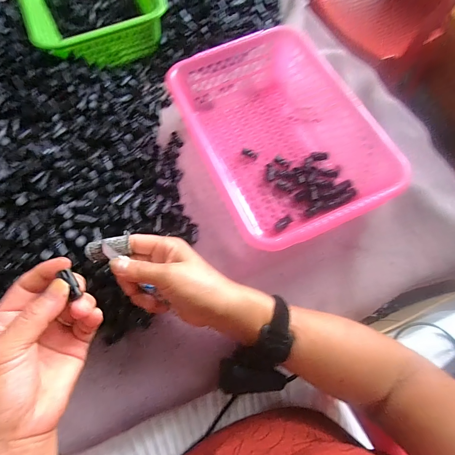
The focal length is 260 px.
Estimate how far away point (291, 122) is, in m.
0.34
